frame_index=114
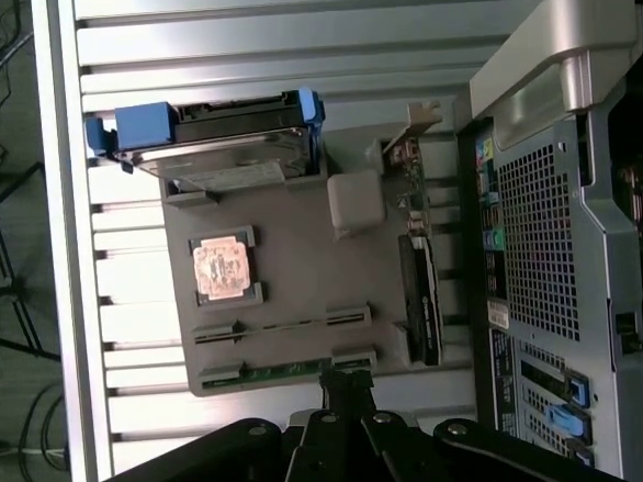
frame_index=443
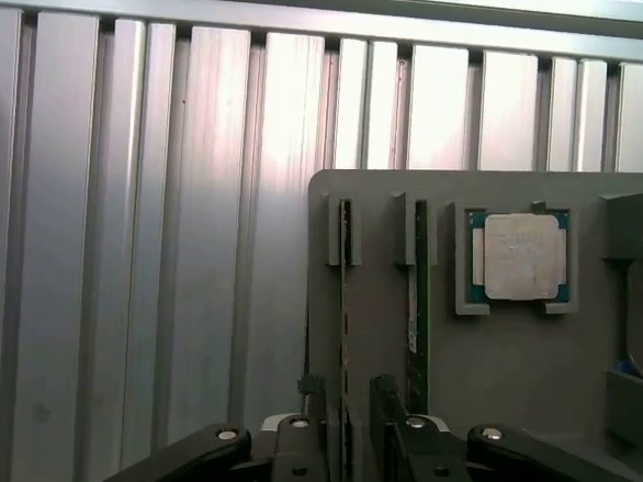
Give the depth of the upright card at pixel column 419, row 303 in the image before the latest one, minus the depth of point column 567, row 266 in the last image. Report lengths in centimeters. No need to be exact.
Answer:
7 cm
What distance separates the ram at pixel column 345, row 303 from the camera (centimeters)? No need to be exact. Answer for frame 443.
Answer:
20 cm
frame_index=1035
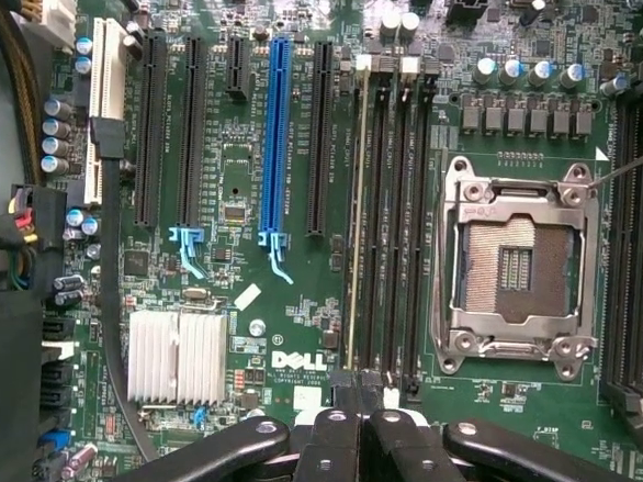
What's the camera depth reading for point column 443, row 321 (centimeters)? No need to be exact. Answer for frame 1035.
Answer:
20 cm
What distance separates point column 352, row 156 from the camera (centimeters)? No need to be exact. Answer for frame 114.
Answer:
37 cm
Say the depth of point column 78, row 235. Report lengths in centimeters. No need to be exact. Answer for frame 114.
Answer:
37 cm
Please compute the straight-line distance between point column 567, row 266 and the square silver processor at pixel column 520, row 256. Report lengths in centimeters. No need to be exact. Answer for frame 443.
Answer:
3 cm
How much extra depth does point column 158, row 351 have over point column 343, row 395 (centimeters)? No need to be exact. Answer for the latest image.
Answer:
7 cm
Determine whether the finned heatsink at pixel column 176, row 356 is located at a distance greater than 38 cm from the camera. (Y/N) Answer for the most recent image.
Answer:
N
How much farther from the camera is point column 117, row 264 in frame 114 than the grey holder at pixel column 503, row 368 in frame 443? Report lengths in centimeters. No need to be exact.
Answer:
15 cm
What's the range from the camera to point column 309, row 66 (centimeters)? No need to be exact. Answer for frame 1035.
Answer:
21 cm
